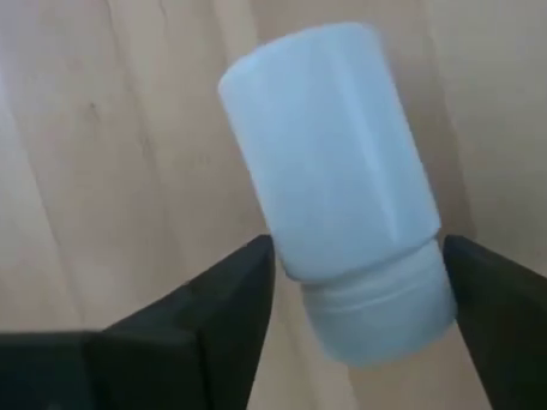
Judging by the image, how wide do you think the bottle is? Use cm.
4.1 centimetres
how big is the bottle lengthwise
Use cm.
7.8 centimetres
